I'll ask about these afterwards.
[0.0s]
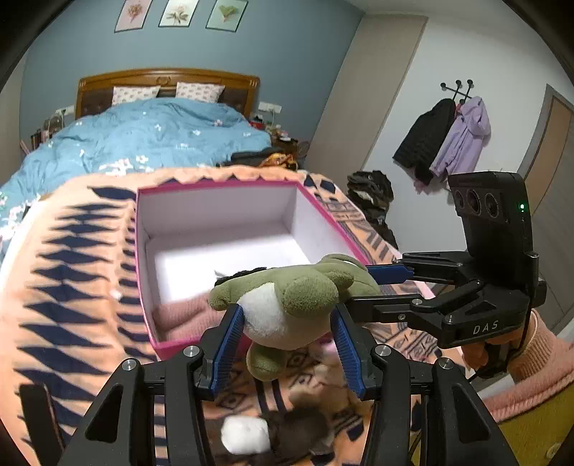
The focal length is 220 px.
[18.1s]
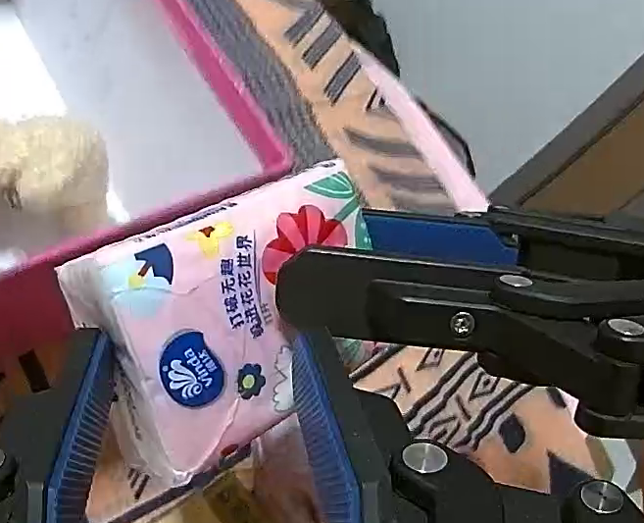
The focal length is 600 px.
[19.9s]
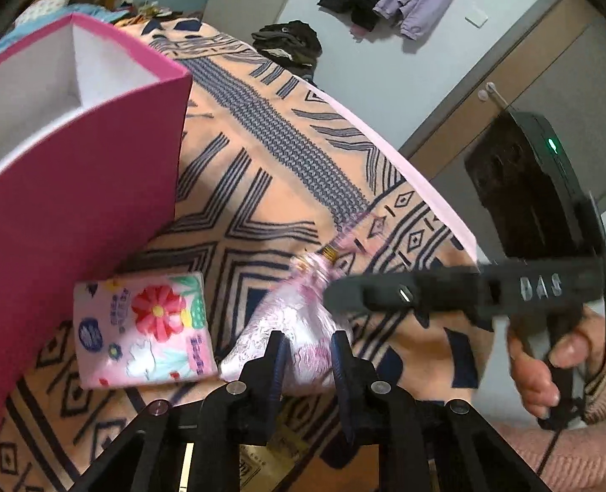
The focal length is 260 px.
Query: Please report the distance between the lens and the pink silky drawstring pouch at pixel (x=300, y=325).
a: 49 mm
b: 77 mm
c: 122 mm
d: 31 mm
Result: c
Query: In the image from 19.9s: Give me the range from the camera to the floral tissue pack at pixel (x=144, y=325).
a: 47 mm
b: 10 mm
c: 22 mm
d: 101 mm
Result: d
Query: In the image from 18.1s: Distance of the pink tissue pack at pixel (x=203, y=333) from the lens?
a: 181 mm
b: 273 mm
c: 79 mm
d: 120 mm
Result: d
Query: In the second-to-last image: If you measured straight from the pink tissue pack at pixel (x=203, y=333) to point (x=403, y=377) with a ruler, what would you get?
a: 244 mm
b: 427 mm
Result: a
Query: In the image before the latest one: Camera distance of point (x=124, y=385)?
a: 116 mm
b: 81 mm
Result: a
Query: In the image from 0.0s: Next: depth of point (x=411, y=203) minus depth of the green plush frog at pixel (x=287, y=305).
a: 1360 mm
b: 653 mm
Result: a
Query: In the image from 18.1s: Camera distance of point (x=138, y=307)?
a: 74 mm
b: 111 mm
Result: b
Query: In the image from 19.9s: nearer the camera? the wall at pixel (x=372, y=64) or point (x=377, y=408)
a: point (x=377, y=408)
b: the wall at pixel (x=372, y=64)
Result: a
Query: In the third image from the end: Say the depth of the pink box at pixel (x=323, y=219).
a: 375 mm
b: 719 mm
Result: a
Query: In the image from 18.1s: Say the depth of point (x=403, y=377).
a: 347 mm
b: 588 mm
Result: a
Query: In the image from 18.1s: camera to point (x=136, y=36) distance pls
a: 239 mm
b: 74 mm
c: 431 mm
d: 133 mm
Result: a
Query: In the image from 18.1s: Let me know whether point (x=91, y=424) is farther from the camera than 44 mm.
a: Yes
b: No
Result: a
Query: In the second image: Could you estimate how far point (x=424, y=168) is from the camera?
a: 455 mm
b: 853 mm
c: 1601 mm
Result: a
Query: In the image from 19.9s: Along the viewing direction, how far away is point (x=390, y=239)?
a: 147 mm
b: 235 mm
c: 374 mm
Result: b
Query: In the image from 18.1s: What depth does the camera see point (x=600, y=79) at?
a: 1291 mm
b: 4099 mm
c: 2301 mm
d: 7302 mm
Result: a
